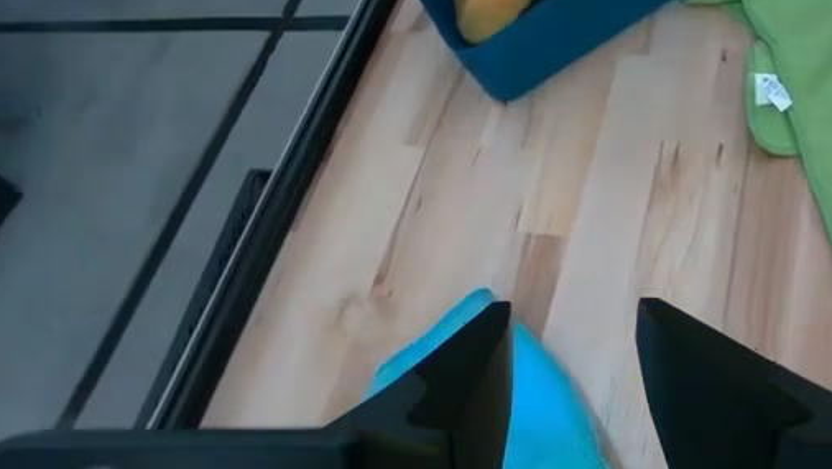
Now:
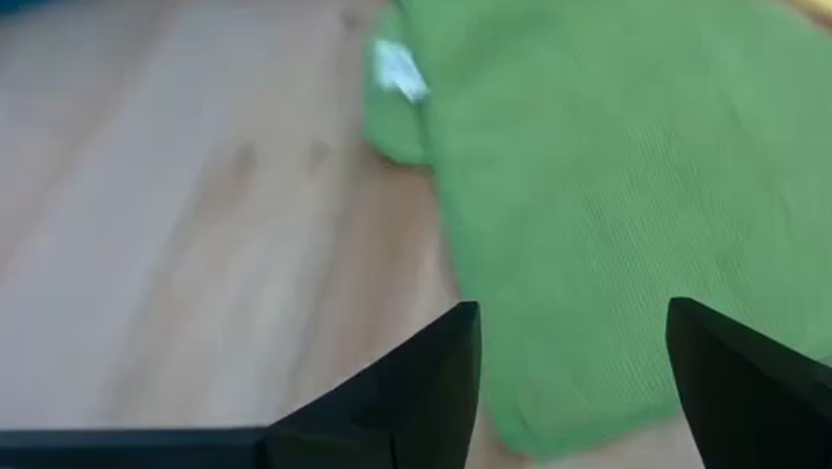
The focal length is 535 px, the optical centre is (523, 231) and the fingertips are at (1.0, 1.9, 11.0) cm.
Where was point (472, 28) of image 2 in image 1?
[822, 48]
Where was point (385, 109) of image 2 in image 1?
[763, 118]
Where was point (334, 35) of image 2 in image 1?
[714, 67]
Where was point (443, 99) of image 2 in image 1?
[803, 105]
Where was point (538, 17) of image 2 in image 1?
out of view
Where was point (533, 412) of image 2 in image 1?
out of view
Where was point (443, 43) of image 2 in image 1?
[800, 65]
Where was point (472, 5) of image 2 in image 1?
[821, 30]
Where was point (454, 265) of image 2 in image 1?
[823, 220]
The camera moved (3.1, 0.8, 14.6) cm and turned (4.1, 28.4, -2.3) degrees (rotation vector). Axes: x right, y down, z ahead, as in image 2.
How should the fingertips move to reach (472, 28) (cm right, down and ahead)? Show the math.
Match in image 1: (822, 48)
Lens distortion: small
With the camera's turn undone = (822, 48) rotated by (-4.1, -28.4, 2.3) degrees = (533, 116)
Disparity in y = 116 - 28 = 88 px
Pixels from centre = 116 - 231 = -115 px
Depth = (focal length × move down - pixels from centre × move ahead) / disparity = (535 × 0.8 - (-115) × 14.6) / 88 = (428 - (-1679)) / 88 = 2107 / 88 = 23.9 cm
Right of the camera = (x - centre x) × depth / focal length = (472 - 523) × 23.9 / 535 = -2.3 cm
Down from the camera = (y - centre y) × depth / focal length = (28 - 231) × 23.9 / 535 = -9.1 cm
From the fingertips = (right, down, depth) - fingertips = (-2.3, -9.1, 23.9) - (1.0, 1.9, 11.0) = (-3.3, -11.0, 12.9) cm
Between the fingers? no
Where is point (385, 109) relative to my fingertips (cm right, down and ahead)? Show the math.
Match in image 1: (763, 118)
Lens distortion: small
With the camera's turn undone = (763, 118) rotated by (-4.1, -28.4, 2.3) degrees = (485, 170)
Disparity in x = 485 - 385 = 100 px
Pixels from centre = 485 - 523 = -38 px
Depth = (focal length × move right - pixels from centre × move ahead) / disparity = (535 × 3.1 - (-38) × 14.6) / 100 = (1658.5 - (-554.8)) / 100 = 2213.3 / 100 = 22.1 cm
Right of the camera = (x - centre x) × depth / focal length = (385 - 523) × 22.1 / 535 = -5.7 cm
Down from the camera = (y - centre y) × depth / focal length = (109 - 231) × 22.1 / 535 = -5.0 cm
From the fingertips = (right, down, depth) - fingertips = (-5.7, -5.0, 22.1) - (1.0, 1.9, 11.0) = (-6.7, -6.9, 11.1) cm
Between the fingers? no
